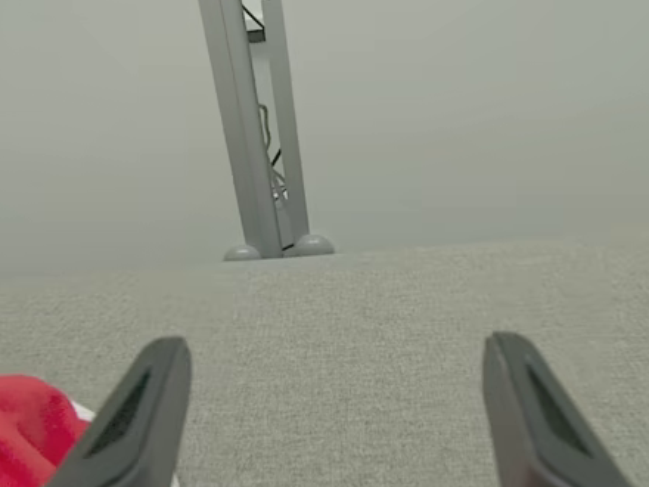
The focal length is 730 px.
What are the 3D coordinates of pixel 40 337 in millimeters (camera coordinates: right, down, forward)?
(-142, 46, 361)

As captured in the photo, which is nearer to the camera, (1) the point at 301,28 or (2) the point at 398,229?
(1) the point at 301,28

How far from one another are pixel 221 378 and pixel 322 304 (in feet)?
0.251

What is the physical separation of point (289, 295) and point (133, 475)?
306 millimetres

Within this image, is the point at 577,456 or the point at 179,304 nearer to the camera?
the point at 577,456

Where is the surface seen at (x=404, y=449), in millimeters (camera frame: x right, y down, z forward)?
(29, 75, 262)

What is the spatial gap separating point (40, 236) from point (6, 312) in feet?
1.197

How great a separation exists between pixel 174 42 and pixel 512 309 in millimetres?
433

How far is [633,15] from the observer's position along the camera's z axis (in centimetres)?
63.8

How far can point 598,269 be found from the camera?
0.381 metres

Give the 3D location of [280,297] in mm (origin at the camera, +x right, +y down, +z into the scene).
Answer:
(-23, 28, 381)

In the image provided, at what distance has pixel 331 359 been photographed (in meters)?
0.320

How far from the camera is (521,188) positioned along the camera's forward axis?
71.0 centimetres

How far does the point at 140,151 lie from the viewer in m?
0.699

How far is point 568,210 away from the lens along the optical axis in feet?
2.356

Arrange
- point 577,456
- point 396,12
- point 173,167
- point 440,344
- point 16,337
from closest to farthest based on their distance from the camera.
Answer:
1. point 577,456
2. point 440,344
3. point 16,337
4. point 396,12
5. point 173,167

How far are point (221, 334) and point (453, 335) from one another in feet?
0.360

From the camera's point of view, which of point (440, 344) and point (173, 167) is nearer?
point (440, 344)

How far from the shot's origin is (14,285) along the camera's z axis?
43.2cm

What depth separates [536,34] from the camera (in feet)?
2.129

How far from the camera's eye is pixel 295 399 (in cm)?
29.4

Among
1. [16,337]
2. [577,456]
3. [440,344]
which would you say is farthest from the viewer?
[16,337]

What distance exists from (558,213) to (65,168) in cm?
48.2
